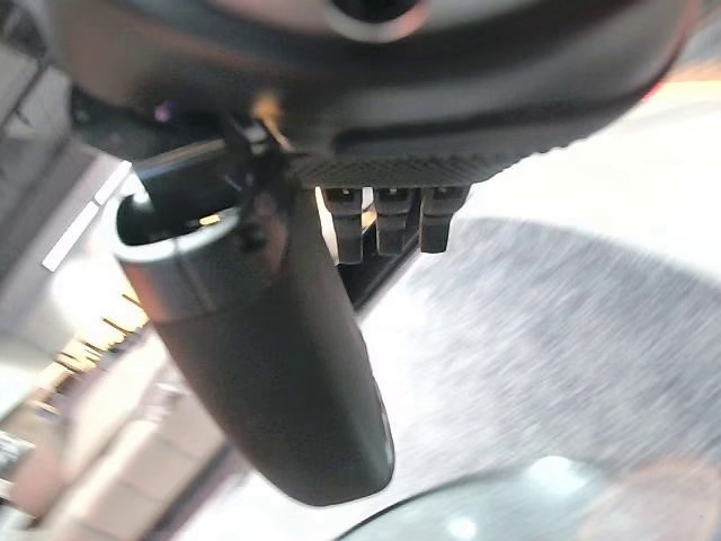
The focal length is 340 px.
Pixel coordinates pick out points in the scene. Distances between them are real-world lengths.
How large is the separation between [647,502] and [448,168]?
215 millimetres

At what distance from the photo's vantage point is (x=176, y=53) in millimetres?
38

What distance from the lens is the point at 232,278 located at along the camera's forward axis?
4.7cm

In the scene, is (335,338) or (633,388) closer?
(335,338)

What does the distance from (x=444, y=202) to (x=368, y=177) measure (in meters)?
0.07

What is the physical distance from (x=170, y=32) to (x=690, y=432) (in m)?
0.28

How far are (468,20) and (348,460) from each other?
0.259 ft

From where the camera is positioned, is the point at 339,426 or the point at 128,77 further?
the point at 339,426

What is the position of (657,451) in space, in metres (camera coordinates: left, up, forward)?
(-0.167, -0.095, 0.186)

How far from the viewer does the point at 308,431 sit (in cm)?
6.6

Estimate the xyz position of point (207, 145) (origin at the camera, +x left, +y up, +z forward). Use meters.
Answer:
(0.021, 0.018, 0.046)

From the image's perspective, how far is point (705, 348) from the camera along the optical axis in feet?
0.70

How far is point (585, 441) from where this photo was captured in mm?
210

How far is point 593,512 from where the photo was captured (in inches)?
7.02

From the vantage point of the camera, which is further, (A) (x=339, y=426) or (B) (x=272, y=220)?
(A) (x=339, y=426)

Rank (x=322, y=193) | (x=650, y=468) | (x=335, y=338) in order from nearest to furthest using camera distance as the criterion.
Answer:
(x=335, y=338) < (x=322, y=193) < (x=650, y=468)

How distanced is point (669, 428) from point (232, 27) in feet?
0.89

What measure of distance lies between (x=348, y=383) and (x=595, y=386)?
240mm

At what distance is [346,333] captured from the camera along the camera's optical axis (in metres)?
0.07

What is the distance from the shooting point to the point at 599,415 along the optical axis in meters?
0.22

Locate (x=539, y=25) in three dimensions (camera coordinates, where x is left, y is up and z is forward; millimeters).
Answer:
(-20, 29, 37)

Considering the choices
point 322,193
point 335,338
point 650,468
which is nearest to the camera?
point 335,338

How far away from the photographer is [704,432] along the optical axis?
0.18 metres
